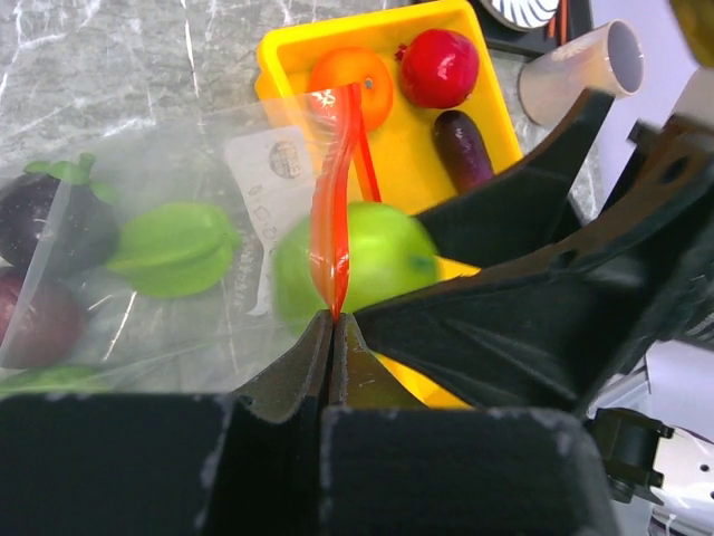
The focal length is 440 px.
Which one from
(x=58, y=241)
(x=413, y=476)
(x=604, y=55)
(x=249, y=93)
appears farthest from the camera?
(x=604, y=55)

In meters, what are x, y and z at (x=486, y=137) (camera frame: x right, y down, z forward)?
(0.142, -0.143, 0.470)

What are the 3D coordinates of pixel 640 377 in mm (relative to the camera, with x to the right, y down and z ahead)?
(466, 175, 705)

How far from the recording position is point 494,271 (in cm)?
13.8

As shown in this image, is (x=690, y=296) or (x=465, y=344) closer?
(x=690, y=296)

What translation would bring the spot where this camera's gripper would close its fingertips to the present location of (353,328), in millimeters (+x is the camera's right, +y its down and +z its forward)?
(5, -1, -25)

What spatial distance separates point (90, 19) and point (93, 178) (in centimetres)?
11.7

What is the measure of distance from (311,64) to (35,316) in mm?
288

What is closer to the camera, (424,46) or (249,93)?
(249,93)

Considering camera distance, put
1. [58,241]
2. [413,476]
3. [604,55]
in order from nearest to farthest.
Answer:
[413,476]
[58,241]
[604,55]

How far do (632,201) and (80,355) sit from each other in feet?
0.993

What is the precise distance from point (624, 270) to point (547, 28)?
61.5 centimetres

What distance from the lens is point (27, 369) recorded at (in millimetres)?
252

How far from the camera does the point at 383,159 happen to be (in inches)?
17.32

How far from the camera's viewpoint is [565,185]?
0.208 metres

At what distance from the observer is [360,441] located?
3.1 centimetres

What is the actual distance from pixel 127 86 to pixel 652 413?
86.0 cm

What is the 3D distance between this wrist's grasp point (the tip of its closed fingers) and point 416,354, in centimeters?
3.1

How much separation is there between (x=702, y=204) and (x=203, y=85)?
1.139 ft

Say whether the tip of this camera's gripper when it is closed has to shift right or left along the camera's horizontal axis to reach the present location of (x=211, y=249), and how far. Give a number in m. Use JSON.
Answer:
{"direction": "left", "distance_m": 0.084}

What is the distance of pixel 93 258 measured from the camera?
28.3 centimetres

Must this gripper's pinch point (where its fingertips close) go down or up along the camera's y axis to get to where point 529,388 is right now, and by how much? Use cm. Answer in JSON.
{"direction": "down", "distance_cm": 2.1}

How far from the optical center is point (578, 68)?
49.5cm

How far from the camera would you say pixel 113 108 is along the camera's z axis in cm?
31.3

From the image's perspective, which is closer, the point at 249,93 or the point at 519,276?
the point at 519,276

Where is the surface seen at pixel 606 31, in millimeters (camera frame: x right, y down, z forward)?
(275, -262, 473)

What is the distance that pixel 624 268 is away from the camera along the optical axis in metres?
0.115
